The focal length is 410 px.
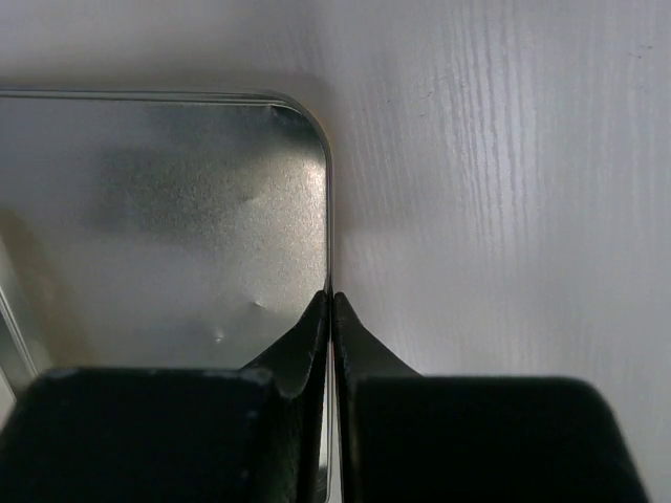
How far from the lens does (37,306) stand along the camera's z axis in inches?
8.30

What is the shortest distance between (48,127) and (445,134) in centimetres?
16.2

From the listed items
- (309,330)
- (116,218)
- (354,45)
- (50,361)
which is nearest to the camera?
(309,330)

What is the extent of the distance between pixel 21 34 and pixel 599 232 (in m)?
0.244

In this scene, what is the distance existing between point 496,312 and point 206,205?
14.1 cm

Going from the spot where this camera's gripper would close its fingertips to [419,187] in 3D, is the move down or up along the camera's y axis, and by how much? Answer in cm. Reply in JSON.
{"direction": "up", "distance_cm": 4.4}

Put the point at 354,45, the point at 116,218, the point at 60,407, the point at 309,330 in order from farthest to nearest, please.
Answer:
the point at 116,218 > the point at 354,45 > the point at 309,330 > the point at 60,407

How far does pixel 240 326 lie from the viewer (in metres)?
0.205

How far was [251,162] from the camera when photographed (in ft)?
0.547

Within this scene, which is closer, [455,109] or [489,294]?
[455,109]

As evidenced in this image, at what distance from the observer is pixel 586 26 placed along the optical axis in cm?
14.0

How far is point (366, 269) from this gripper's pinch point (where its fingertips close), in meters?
0.043

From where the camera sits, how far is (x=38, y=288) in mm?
206

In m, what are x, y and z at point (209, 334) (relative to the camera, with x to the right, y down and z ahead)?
(-0.065, 0.043, 0.209)

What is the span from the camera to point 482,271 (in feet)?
0.604

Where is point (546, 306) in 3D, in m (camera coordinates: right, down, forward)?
(0.097, 0.026, 0.189)

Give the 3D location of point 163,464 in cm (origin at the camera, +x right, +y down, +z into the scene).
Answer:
(-1.3, 1.5, 2.9)

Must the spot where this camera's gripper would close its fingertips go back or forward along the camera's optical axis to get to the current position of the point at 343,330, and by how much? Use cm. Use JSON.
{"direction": "back", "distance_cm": 4.5}

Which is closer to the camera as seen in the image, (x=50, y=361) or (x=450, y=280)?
(x=450, y=280)

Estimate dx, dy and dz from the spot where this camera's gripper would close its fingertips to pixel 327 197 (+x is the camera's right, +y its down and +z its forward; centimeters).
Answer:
(-0.1, -4.0, 2.2)

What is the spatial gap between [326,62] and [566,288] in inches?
5.61

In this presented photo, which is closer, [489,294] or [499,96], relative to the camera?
[499,96]

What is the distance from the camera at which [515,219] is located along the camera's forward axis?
172 millimetres

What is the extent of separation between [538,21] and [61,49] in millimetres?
177

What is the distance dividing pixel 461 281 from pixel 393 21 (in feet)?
0.363

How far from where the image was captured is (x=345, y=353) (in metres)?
0.089

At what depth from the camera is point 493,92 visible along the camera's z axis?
152mm
